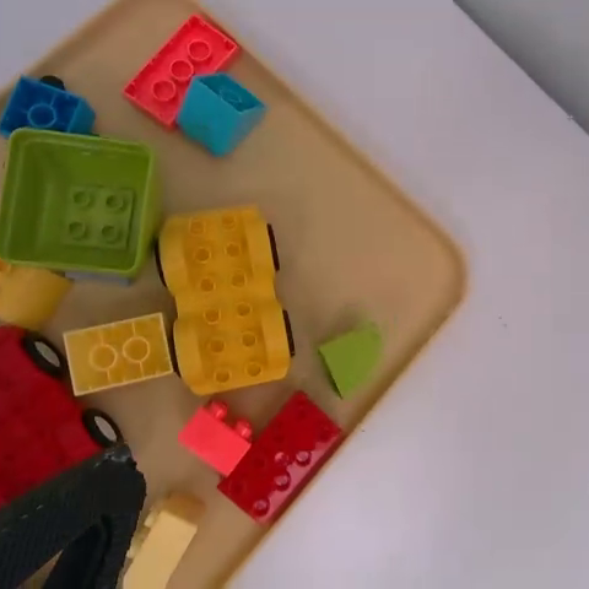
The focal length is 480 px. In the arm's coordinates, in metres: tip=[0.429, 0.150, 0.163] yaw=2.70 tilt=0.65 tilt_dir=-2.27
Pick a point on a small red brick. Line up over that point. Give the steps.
Small red brick: at (217, 436)
Going straight down, the gripper lands at: (308, 414)
Gap right in the picture ≈ -0.046 m
Gap up in the picture ≈ -0.010 m
Picture right, in the arm's axes = (cos(yaw), sin(yaw)) = (cos(2.70), sin(2.70)) = (-0.904, 0.427)
Picture up, in the arm's axes = (-sin(yaw), cos(yaw)) = (-0.427, -0.904)
Move = gap right * picture right + gap up * picture up = -0.046 * (-0.904, 0.427) + (-0.010) * (-0.427, -0.904) = (0.046, -0.011) m
Goal = tip + move = (0.429, 0.150) + (0.046, -0.011) = (0.475, 0.139) m
Length of the move = sqrt(0.046^2 + (-0.011)^2) = 0.047 m
Already lined up (within 0.02 m)? 0.047 >= 0.02, so no
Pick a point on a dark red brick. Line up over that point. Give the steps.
Dark red brick: at (281, 457)
Going straight down, the gripper lands at: (308, 414)
Gap right in the picture ≈ -0.014 m
Gap up in the picture ≈ -0.022 m
Picture right, in the arm's axes = (cos(yaw), sin(yaw)) = (cos(2.70), sin(2.70)) = (-0.904, 0.427)
Picture up, in the arm's axes = (-sin(yaw), cos(yaw)) = (-0.427, -0.904)
Move = gap right * picture right + gap up * picture up = -0.014 * (-0.904, 0.427) + (-0.022) * (-0.427, -0.904) = (0.022, 0.014) m
Goal = tip + move = (0.429, 0.150) + (0.022, 0.014) = (0.451, 0.164) m
Length of the move = sqrt(0.022^2 + 0.014^2) = 0.026 m
Already lined up (within 0.02 m)? 0.026 >= 0.02, so no
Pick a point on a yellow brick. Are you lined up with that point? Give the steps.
Yellow brick: at (118, 355)
Going straight down, the gripper lands at: (308, 414)
Gap right in the picture ≈ -0.098 m
Gap up in the picture ≈ 0.031 m
Picture right, in the arm's axes = (cos(yaw), sin(yaw)) = (cos(2.70), sin(2.70)) = (-0.904, 0.427)
Picture up, in the arm's axes = (-sin(yaw), cos(yaw)) = (-0.427, -0.904)
Move = gap right * picture right + gap up * picture up = -0.098 * (-0.904, 0.427) + 0.031 * (-0.427, -0.904) = (0.075, -0.070) m
Goal = tip + move = (0.429, 0.150) + (0.075, -0.070) = (0.504, 0.080) m
Length of the move = sqrt(0.075^2 + (-0.070)^2) = 0.103 m
Lined up (within 0.02 m)? 0.103 >= 0.02, so no
